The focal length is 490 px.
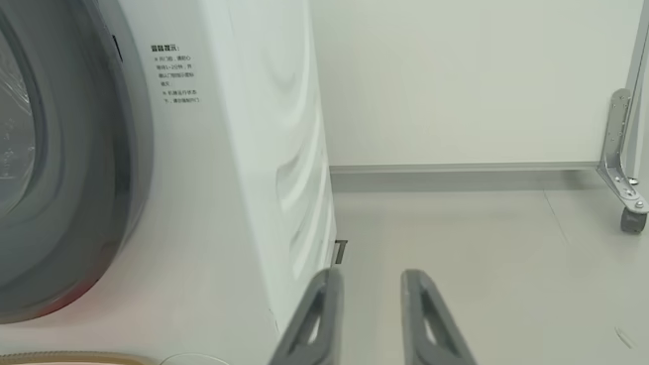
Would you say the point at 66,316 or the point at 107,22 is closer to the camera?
the point at 107,22

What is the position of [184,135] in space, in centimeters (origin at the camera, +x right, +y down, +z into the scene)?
(-12.0, -3.8, 43.8)

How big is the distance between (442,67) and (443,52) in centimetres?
2.9

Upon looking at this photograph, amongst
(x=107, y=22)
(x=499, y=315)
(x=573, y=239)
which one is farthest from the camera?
(x=573, y=239)

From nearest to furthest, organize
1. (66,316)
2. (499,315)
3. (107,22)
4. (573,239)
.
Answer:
(107,22) → (66,316) → (499,315) → (573,239)

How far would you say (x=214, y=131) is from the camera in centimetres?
43.5

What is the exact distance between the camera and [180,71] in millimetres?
417

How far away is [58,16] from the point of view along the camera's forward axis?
377 mm

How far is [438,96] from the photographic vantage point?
3.385 feet

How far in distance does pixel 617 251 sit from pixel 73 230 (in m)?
0.890

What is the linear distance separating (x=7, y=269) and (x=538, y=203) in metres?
0.988

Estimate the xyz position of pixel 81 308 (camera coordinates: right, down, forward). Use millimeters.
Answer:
(-272, 140, 536)

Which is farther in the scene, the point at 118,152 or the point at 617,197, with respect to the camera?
the point at 617,197

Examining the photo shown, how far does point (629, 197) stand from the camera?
934mm

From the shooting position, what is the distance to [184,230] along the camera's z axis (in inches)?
18.88

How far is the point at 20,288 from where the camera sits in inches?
18.57

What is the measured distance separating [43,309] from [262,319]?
21.8cm

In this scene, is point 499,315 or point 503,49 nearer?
point 499,315

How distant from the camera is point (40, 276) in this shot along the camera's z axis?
18.23 inches

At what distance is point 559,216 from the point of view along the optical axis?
101.1 centimetres

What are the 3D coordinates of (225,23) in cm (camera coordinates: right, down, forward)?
(-8.1, -12.8, 43.3)

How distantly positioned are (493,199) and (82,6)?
0.941 metres

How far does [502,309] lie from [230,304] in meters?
0.479
